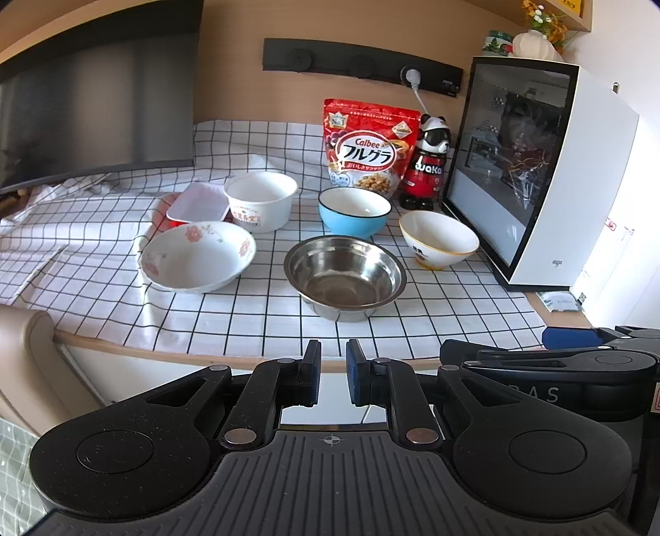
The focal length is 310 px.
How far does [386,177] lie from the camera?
0.681 m

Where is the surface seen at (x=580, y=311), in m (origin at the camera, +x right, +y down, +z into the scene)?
(0.527, 0.081, 0.496)

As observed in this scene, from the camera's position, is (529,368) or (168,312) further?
(168,312)

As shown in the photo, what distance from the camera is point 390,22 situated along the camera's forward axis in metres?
0.557

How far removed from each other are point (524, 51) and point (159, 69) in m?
0.762

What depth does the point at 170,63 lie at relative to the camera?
50.1cm

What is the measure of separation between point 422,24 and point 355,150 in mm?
389

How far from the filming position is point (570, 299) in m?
0.501

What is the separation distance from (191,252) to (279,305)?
0.199 m

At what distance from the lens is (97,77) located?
475 millimetres

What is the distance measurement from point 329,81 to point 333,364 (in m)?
0.645

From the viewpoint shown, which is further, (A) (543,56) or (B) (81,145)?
(B) (81,145)

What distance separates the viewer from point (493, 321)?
1.493 feet

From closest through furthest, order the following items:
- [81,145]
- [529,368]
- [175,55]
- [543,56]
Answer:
[529,368] < [543,56] < [175,55] < [81,145]

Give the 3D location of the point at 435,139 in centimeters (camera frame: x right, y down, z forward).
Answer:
(23.9, -30.3, 63.6)

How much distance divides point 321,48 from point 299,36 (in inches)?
2.52

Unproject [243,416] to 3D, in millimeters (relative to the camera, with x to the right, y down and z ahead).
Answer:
(-21, 34, 67)

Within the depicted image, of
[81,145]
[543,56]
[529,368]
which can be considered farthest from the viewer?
[81,145]

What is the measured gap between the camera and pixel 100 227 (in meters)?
0.508

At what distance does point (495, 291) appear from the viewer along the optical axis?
0.521 meters

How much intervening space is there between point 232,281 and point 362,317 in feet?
0.679

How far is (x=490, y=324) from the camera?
45.0 cm

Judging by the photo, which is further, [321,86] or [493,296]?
[321,86]
